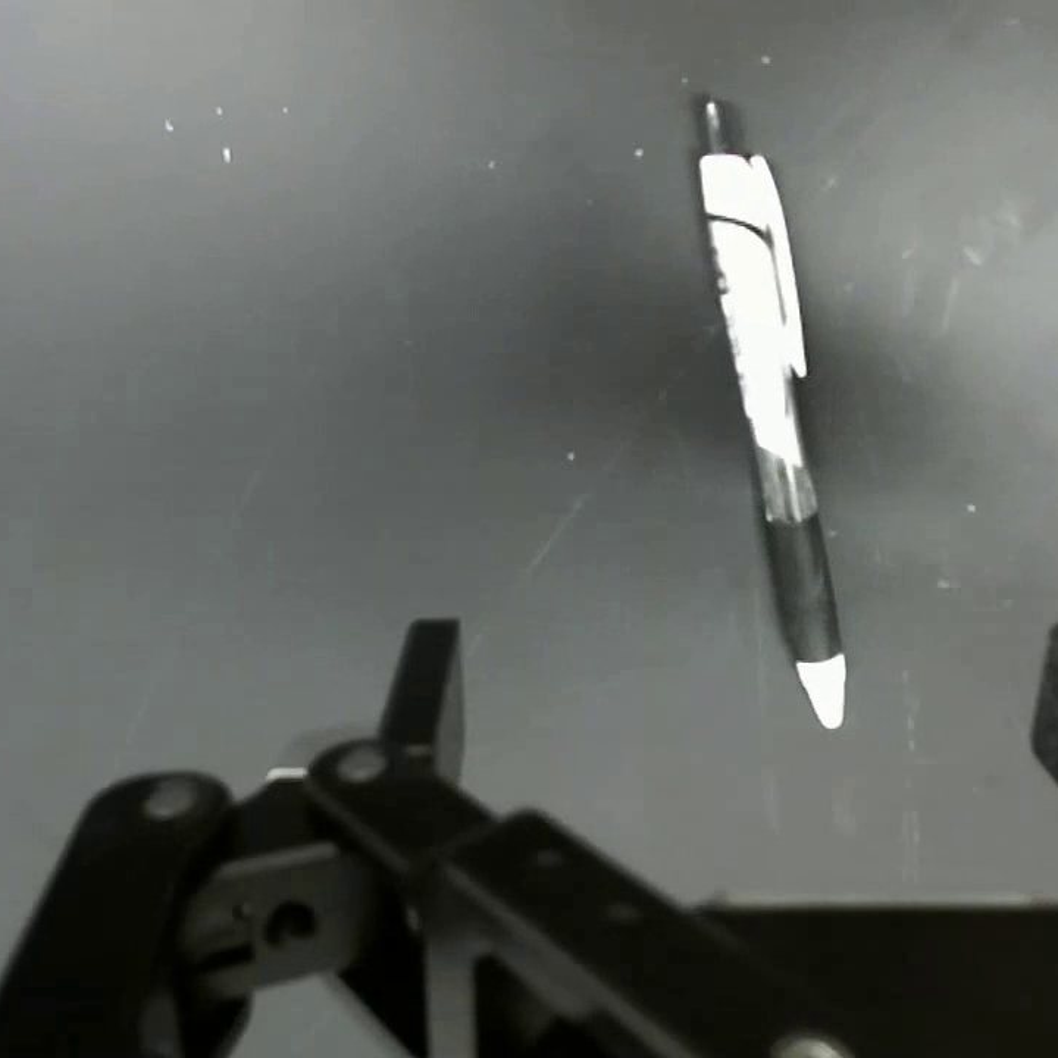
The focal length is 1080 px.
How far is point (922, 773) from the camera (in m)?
0.269
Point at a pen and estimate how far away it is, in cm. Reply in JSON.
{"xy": [758, 338], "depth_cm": 22.4}
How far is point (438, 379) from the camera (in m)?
0.239
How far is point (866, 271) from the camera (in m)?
0.223
